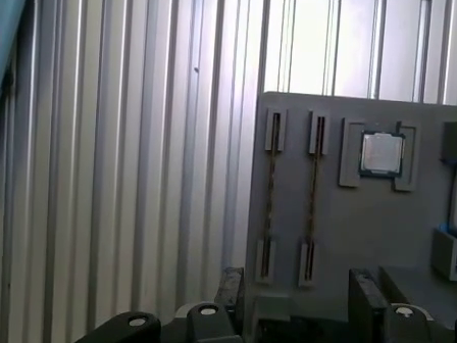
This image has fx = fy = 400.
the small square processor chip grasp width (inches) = 1.3
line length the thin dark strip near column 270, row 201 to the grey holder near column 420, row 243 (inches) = 5.3
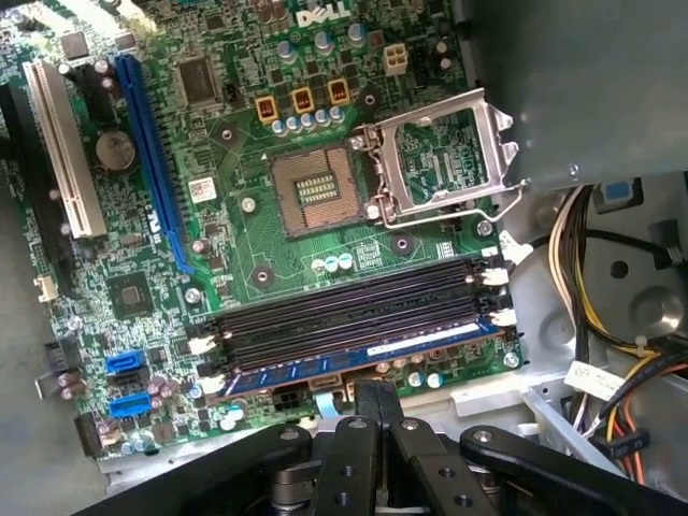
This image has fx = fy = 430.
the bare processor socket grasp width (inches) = 1.6
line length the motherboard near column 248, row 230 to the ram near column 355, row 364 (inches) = 3.5
